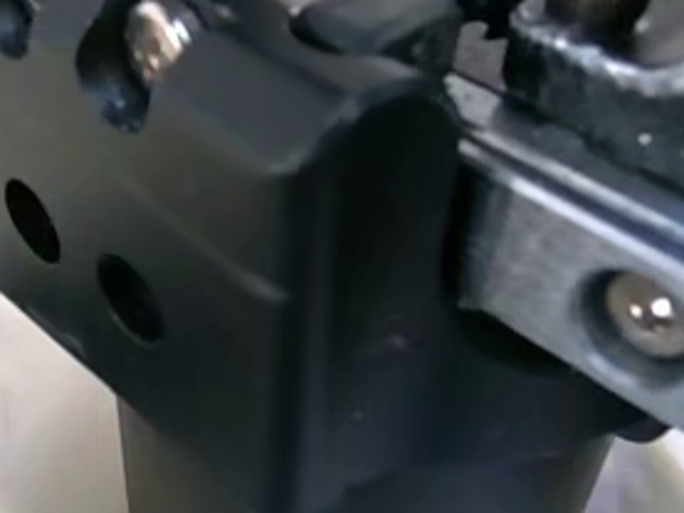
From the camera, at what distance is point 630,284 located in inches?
2.17

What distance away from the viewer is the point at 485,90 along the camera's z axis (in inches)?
2.45

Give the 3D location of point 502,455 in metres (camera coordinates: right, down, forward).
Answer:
(0.011, 0.014, 0.070)

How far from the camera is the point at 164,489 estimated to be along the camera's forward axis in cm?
8.4

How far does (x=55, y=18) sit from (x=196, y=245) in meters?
0.016

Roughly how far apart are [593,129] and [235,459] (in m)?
0.030

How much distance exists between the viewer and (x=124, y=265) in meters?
0.064

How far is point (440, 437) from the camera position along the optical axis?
66 mm

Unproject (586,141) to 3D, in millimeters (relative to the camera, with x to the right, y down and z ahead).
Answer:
(14, -7, 58)

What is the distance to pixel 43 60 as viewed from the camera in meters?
0.059

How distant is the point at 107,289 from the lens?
6.5cm

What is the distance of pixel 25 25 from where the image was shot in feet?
0.204

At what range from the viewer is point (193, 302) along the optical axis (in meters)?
0.058

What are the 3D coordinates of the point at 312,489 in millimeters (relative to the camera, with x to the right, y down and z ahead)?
(-2, 15, 62)

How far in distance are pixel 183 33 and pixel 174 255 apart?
0.043 ft
